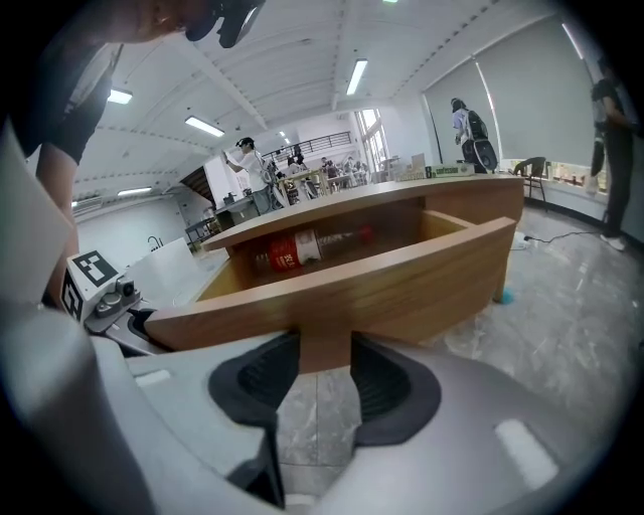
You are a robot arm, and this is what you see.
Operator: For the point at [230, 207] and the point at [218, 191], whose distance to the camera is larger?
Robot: The point at [218, 191] is further away.
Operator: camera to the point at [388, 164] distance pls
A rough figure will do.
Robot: Around 4.4 m.
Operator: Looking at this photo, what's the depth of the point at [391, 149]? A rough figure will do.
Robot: I'd say 4.3 m.
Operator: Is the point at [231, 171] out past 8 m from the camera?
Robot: nope
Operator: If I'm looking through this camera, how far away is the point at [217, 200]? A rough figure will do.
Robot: Estimated at 4.3 m.
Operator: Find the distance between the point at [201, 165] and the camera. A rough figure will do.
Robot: I'd say 3.8 m.
